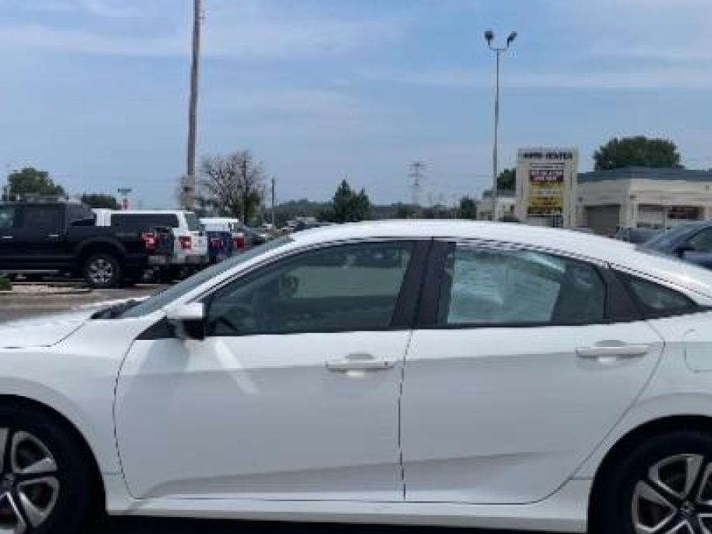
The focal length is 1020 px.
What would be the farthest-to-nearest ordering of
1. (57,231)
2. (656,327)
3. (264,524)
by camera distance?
(57,231) > (264,524) > (656,327)

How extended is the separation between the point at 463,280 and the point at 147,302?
162cm

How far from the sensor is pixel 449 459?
451cm

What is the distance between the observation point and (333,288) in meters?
4.91

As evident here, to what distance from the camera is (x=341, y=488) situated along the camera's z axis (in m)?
4.57

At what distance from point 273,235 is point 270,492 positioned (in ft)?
129

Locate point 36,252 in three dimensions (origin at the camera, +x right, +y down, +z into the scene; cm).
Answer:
(-680, -30, 2189)

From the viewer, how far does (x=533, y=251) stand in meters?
4.74

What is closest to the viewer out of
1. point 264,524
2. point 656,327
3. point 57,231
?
point 656,327

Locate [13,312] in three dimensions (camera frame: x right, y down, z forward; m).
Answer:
(-5.47, 0.72, 16.48)

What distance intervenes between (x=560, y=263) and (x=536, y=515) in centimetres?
115

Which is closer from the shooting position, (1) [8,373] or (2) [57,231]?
(1) [8,373]

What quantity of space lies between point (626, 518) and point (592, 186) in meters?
69.5

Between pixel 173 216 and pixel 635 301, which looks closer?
pixel 635 301

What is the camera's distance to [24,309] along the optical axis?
55.1 ft

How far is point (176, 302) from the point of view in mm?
4753

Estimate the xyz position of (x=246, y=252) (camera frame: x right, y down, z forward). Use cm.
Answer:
(-56, -8, 519)

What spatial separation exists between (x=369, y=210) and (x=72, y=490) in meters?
42.1

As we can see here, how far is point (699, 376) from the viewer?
437cm

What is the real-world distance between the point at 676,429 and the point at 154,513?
7.81 ft

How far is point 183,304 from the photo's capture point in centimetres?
469

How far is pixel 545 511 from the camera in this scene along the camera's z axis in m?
4.50

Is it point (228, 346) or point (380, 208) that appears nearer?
point (228, 346)
